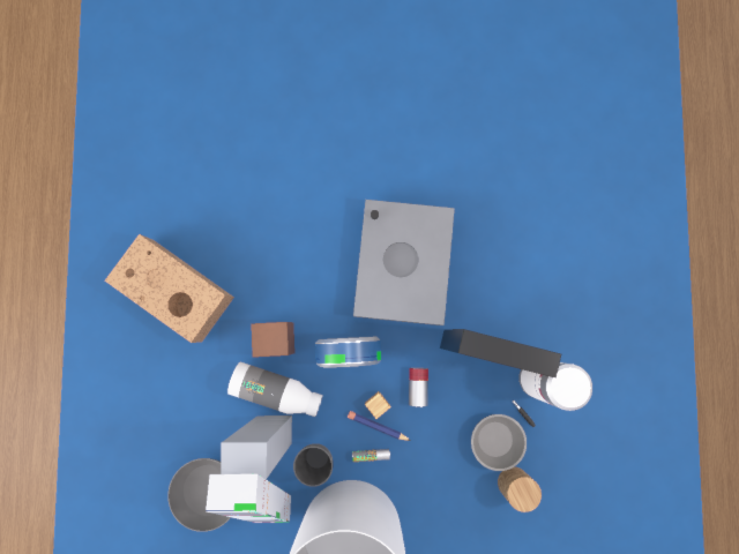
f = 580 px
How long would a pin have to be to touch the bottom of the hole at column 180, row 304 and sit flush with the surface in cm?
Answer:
4 centimetres
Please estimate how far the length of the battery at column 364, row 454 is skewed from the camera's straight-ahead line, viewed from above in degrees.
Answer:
89 degrees
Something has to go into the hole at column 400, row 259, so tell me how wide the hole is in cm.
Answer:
5 centimetres
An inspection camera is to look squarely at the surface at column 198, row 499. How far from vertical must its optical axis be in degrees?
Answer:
0 degrees
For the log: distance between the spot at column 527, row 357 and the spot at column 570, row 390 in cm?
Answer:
8 centimetres
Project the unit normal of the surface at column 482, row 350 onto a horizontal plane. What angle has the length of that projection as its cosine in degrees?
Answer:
90 degrees
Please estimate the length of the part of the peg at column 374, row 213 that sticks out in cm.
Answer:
1 centimetre
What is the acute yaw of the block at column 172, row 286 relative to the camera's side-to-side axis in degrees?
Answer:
35 degrees
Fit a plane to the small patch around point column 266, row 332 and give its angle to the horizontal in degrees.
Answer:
0 degrees
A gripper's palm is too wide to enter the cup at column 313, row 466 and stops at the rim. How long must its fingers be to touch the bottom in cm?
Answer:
5 centimetres
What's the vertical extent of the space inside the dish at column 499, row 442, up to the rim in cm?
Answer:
2 centimetres
